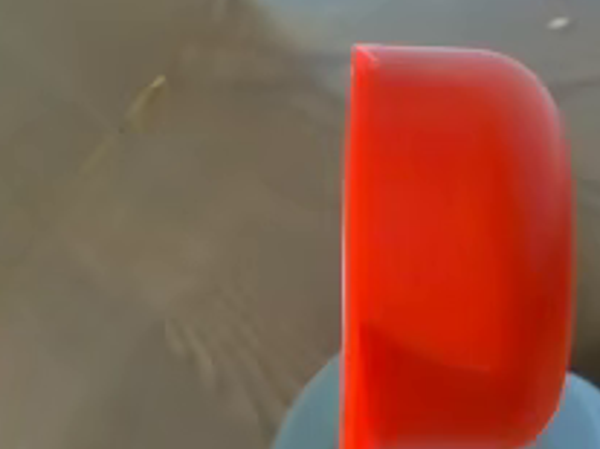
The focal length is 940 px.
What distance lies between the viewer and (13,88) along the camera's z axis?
103.8cm

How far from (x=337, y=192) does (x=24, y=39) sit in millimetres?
507

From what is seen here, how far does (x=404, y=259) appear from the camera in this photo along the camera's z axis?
11.4 cm

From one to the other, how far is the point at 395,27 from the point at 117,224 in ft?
1.115

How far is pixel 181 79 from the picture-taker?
3.486ft

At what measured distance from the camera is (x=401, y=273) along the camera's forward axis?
114mm

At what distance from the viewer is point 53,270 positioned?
98.3cm

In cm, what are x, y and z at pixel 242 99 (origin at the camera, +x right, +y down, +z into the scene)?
(-5.3, -11.5, 90.5)

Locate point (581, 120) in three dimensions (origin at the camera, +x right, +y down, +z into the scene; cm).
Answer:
(16.0, -5.8, 53.4)

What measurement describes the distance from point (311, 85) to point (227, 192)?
11.6cm

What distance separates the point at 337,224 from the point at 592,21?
20.8cm

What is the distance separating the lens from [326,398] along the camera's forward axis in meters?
0.406

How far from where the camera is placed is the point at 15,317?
3.196 feet

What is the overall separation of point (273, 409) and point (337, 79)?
32.4 cm

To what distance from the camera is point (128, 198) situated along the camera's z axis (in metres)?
0.958

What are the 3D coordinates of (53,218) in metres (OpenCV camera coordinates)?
(-0.275, -0.004, 1.077)

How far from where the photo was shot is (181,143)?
94.5 centimetres
